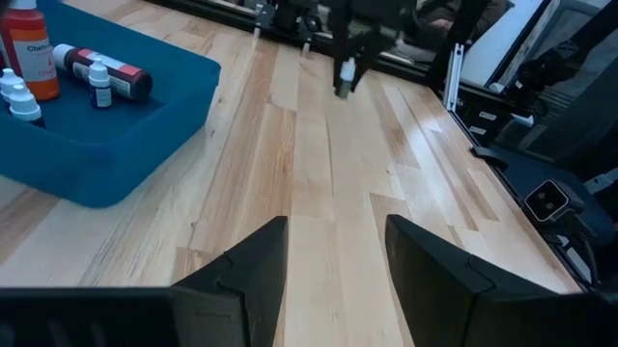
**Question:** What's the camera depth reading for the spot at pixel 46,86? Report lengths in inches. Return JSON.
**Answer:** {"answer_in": 11.6}

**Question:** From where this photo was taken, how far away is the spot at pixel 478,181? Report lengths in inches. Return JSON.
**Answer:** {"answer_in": 17.7}

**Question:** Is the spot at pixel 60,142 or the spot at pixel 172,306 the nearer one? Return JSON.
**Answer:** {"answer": "spot at pixel 172,306"}

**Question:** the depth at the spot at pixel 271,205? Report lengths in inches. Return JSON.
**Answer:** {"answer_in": 11.4}

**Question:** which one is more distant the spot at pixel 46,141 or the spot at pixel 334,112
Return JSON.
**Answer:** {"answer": "spot at pixel 334,112"}

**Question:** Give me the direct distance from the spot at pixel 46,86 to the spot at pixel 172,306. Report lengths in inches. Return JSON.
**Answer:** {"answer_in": 14.4}

